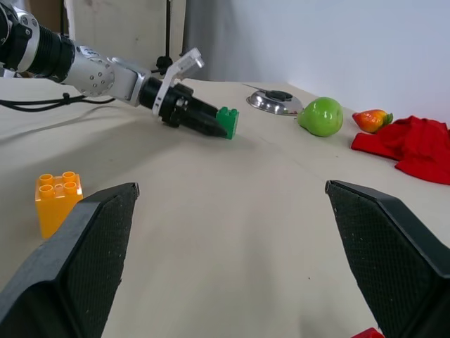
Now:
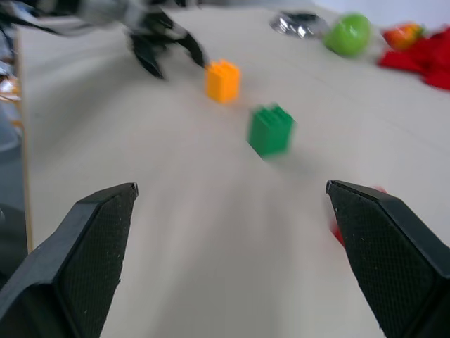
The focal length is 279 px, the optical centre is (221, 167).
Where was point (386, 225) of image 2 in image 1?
on the gripper
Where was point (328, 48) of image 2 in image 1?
[301, 126]
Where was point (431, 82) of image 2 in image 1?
[404, 169]
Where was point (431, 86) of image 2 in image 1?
[404, 173]
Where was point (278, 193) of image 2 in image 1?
[245, 312]
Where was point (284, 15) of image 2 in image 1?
[260, 92]
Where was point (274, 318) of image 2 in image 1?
out of view
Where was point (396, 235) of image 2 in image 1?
on the gripper
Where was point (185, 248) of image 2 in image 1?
out of view
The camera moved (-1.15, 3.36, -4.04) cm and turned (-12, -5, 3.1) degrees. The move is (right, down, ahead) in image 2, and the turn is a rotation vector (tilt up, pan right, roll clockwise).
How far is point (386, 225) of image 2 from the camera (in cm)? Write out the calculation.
Same point in image 1: it moves with the camera, so can't triangulate
Depth ≈ 6.9 cm
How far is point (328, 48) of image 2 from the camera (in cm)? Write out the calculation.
Same point in image 1: (301, 126)
Lens distortion: small
Without the rotation = (301, 126) rotated by (12, 5, -3.1) degrees = (329, 56)
Shift in y = 56 - 48 = 8 px, too small to triangulate
Depth ≈ 54.2 cm
